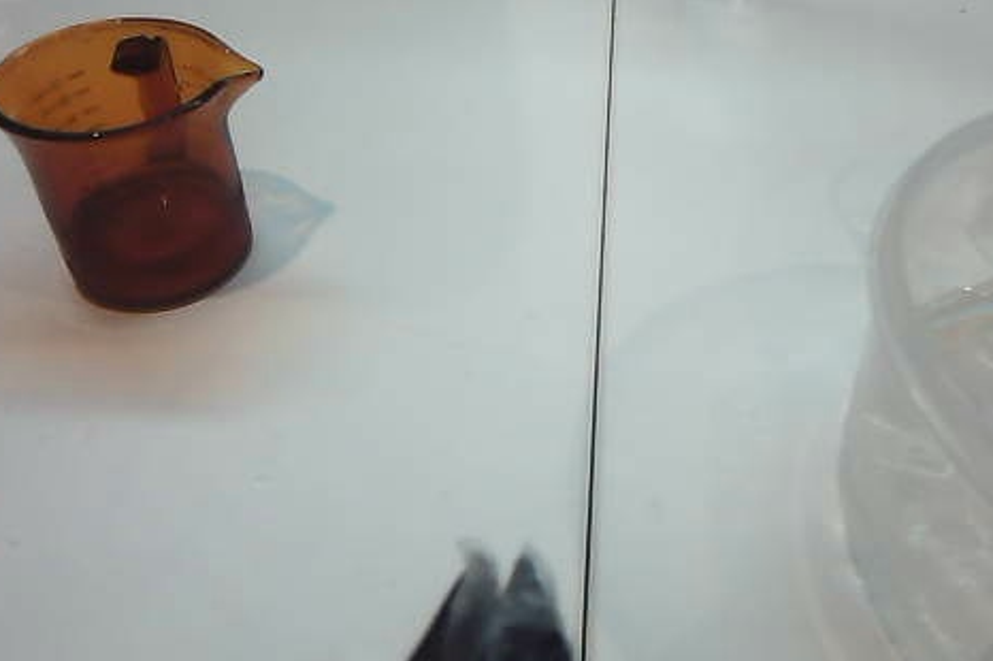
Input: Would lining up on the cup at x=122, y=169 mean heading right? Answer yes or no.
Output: No
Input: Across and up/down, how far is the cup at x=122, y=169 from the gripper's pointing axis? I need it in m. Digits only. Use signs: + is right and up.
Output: -0.111, -0.038
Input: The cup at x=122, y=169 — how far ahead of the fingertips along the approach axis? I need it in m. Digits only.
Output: 0.144
